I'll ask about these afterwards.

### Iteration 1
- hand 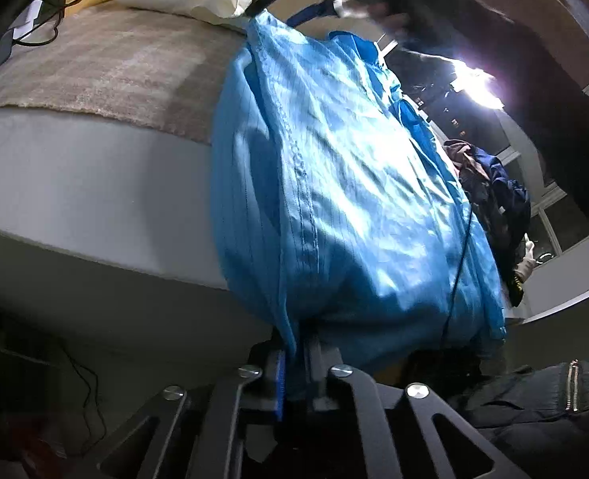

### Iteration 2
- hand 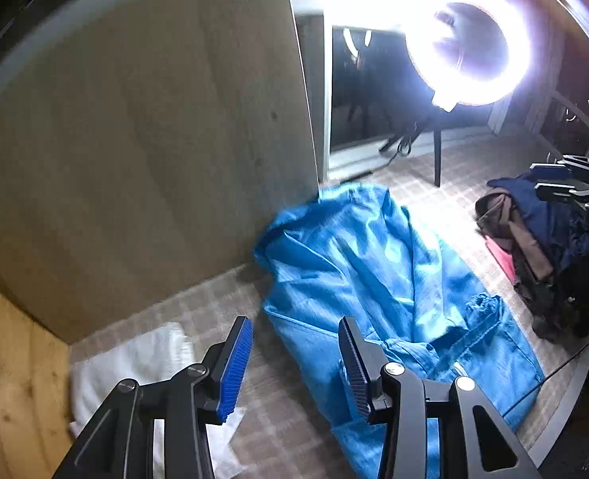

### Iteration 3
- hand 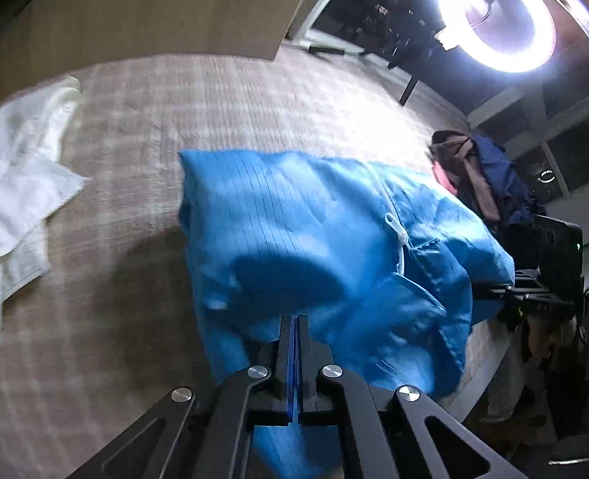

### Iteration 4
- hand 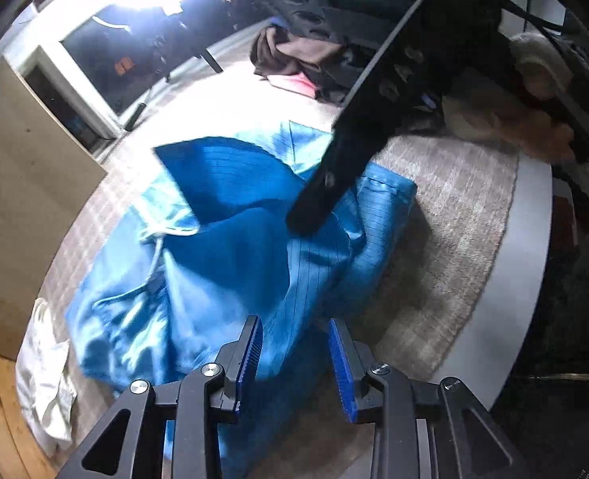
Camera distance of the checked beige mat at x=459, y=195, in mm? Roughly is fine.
196 mm

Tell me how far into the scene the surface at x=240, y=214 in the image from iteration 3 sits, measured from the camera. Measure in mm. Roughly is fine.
118 mm

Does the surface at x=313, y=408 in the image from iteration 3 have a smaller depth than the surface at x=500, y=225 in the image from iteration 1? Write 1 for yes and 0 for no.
1

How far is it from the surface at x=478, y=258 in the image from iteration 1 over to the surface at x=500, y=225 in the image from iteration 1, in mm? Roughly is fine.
306 mm

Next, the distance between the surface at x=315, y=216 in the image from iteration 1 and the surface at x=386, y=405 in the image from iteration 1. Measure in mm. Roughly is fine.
77 mm

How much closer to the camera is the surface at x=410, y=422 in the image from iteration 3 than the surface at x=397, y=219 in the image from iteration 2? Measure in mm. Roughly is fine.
344 mm

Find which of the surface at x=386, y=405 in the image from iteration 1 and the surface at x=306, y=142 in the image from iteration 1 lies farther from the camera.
the surface at x=306, y=142 in the image from iteration 1

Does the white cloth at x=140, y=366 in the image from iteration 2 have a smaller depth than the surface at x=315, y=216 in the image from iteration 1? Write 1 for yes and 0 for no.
0

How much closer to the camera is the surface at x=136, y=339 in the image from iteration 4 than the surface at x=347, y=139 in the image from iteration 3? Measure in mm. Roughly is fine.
131 mm

